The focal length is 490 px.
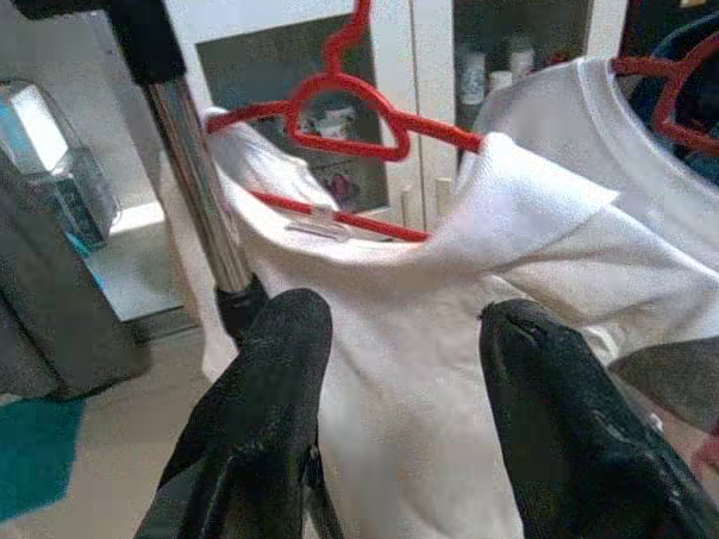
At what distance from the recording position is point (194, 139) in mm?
230

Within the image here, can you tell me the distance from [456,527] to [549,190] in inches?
10.07

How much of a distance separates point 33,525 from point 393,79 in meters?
1.011

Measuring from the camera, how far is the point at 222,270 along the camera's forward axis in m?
0.264

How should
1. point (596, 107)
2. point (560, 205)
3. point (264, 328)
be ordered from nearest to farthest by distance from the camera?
point (264, 328) → point (560, 205) → point (596, 107)

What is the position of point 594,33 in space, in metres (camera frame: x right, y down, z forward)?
(0.381, -0.383, 0.780)

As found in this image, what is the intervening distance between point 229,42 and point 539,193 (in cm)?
58.4

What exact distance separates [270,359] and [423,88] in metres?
0.733

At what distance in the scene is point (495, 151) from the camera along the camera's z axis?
0.194 metres

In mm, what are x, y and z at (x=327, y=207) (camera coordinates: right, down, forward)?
(-19, -37, 288)

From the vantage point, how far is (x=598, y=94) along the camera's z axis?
25.5 cm

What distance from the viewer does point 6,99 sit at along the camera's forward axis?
0.946m

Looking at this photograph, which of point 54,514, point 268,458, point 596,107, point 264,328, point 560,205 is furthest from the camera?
point 54,514

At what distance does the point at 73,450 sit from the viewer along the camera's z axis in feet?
3.291

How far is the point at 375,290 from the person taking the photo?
0.275 meters

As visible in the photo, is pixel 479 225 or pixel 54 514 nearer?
pixel 479 225

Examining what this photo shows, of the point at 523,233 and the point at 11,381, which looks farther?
the point at 11,381

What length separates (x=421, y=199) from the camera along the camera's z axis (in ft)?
2.768

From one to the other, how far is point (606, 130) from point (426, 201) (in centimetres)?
59.7

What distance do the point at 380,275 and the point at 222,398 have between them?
0.194 meters

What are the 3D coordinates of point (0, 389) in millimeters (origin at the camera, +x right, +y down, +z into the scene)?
(-753, 252, 1012)

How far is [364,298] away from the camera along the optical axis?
0.934ft

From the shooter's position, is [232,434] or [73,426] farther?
[73,426]
